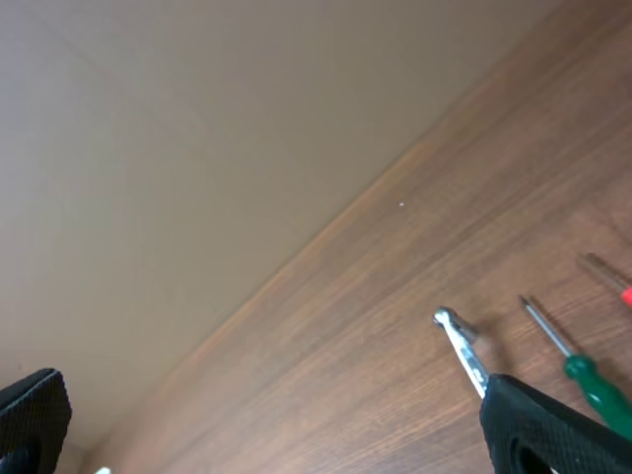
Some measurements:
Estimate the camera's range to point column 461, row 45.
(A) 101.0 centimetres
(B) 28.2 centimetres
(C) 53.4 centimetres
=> C
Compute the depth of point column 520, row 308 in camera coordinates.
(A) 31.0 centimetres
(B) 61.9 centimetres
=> A
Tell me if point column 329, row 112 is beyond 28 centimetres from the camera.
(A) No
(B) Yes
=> B
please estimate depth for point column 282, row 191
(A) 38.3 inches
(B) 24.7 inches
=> B
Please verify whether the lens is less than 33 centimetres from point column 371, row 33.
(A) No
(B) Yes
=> A
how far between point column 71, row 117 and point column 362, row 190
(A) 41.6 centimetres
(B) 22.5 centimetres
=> A
